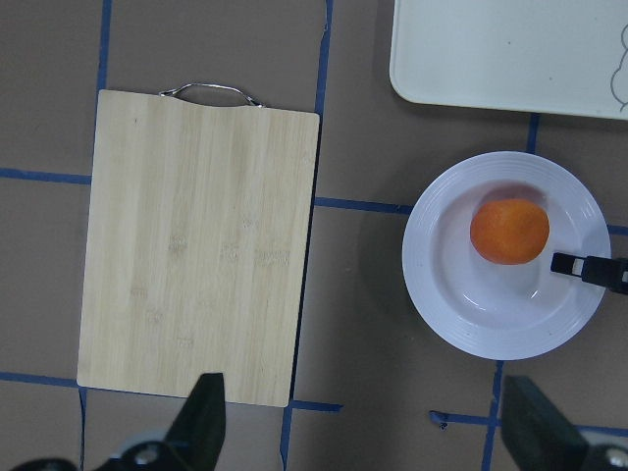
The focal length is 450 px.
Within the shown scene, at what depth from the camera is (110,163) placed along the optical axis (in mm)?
509

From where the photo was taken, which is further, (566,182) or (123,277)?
(123,277)

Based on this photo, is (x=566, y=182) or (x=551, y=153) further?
(x=551, y=153)

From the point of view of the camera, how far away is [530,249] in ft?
1.477

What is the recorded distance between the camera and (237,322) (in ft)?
1.715

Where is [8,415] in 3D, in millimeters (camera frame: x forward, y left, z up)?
(539, 367, -212)

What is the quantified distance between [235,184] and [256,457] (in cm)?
32.4

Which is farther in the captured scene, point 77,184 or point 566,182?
point 77,184

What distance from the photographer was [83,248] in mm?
523

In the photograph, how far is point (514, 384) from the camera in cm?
13.9

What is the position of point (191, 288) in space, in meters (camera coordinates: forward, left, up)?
(0.520, 0.142, -0.059)

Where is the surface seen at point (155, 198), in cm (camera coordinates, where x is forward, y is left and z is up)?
(51.2, 18.1, 4.4)

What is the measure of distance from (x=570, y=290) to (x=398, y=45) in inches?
13.06

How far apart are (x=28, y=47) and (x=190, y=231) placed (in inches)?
10.70

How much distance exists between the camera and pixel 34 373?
0.535 m

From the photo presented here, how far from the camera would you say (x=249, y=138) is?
50.7cm

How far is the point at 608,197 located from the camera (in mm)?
520

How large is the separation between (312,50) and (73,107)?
0.275m

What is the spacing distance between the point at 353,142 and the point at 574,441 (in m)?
0.432

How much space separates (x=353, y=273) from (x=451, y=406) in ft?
0.649

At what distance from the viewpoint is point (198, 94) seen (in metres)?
0.508
